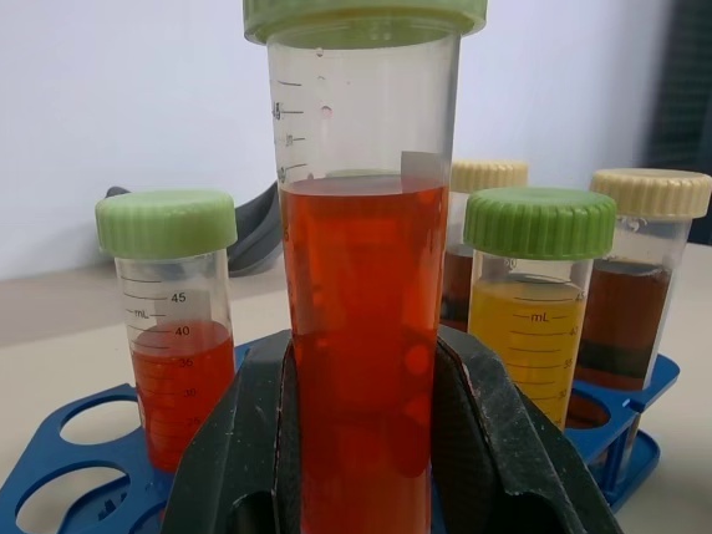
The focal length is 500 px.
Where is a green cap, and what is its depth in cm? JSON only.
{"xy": [525, 223], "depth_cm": 11.5}
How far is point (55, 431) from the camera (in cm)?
16.4
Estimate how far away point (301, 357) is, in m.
0.081
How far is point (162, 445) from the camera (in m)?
0.141
